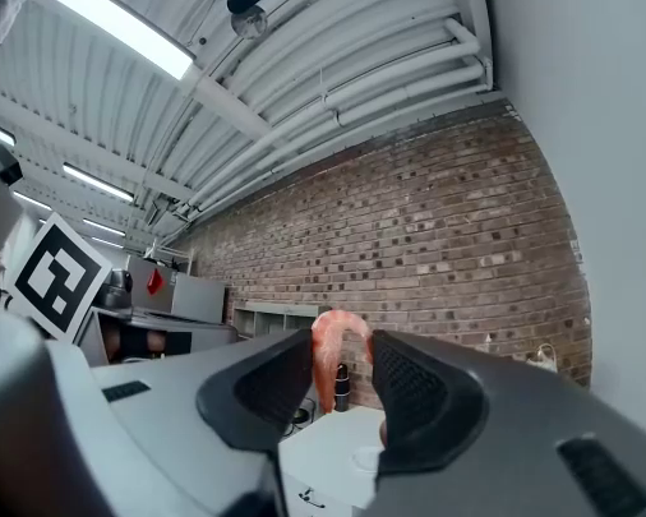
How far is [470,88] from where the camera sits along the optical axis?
68.4cm

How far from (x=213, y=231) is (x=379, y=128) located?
2.46 meters

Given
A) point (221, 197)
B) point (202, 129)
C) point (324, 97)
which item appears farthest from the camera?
point (221, 197)

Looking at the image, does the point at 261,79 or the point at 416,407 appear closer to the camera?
the point at 416,407

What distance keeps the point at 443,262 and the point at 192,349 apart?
99.7 cm

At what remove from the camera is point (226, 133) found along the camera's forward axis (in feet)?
5.34

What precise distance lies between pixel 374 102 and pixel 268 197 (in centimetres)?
132.1

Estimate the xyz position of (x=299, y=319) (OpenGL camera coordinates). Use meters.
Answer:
(-0.159, -0.409, -1.274)

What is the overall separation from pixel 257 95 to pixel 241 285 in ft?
5.59

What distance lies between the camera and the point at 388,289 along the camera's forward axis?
3.266ft

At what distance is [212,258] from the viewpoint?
93.08 inches

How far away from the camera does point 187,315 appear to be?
154.0 cm

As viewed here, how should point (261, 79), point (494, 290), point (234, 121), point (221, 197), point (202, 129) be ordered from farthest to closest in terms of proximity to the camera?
point (221, 197) → point (202, 129) → point (234, 121) → point (261, 79) → point (494, 290)

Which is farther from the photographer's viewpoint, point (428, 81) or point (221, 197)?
point (221, 197)

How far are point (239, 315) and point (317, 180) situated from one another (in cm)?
128.8

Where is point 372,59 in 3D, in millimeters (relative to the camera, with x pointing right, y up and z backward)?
(308, 1359, -892)

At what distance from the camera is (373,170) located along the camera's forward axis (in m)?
1.19

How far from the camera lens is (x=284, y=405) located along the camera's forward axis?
8.8 centimetres

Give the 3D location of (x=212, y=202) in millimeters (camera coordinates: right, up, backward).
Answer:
(-1402, 677, -2214)

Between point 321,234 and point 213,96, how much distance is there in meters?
1.34

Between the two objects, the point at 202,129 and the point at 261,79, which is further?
the point at 202,129

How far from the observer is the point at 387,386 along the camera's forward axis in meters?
0.10

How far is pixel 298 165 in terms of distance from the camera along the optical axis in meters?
1.66
